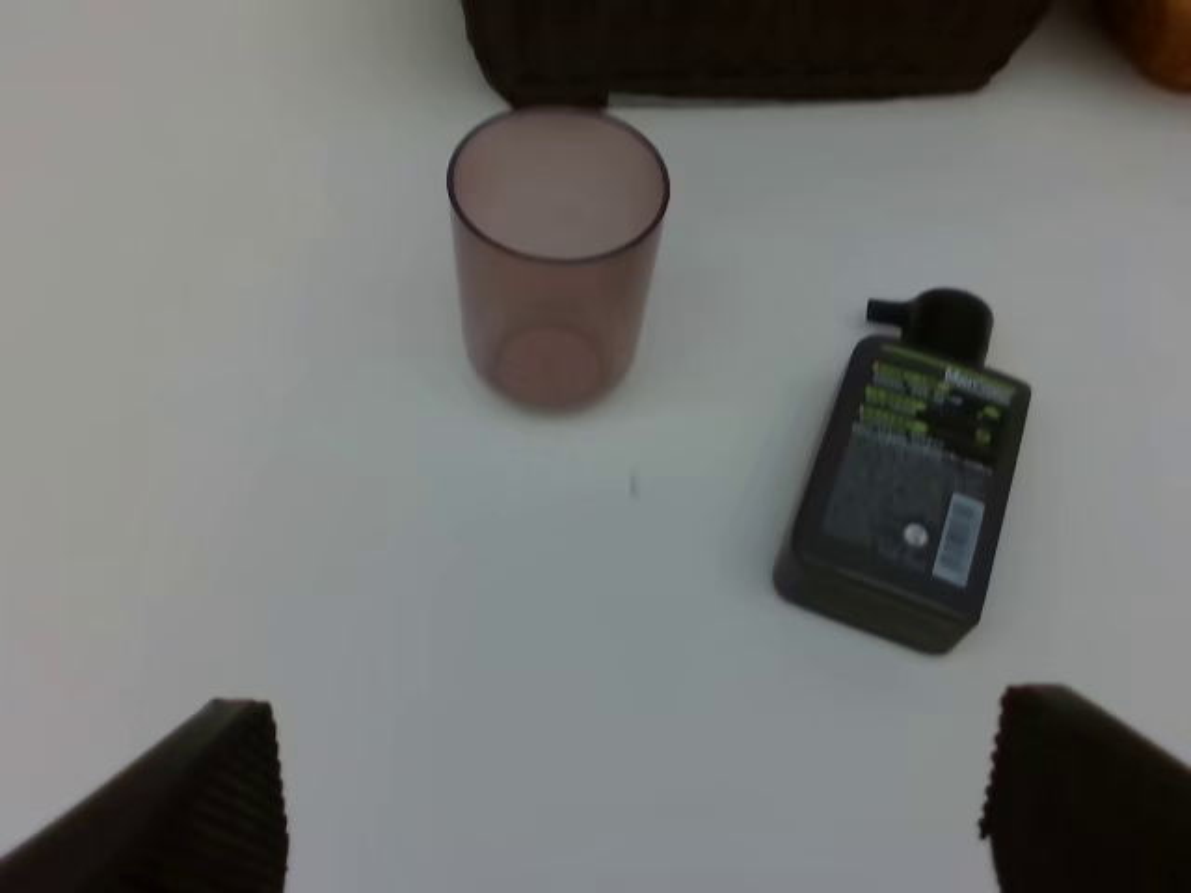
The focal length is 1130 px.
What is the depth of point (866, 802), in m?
0.359
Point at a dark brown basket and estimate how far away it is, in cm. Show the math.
Location: (544, 51)
Endpoints: (477, 53), (1011, 53)
Span in pixels = 1011 − 477 = 534 px
Actual span ≈ 23.1 cm
Depth = focal length × actual span ÷ span in pixels = 1130 × 23.1 ÷ 534 = 48.9 cm
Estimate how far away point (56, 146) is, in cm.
47.0
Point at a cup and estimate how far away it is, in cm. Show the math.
Location: (561, 190)
Endpoints: (559, 108), (559, 410)
Span in pixels = 410 − 108 = 302 px
Actual span ≈ 10.5 cm
Depth = focal length × actual span ÷ span in pixels = 1130 × 10.5 ÷ 302 = 39.3 cm
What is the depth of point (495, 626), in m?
0.379
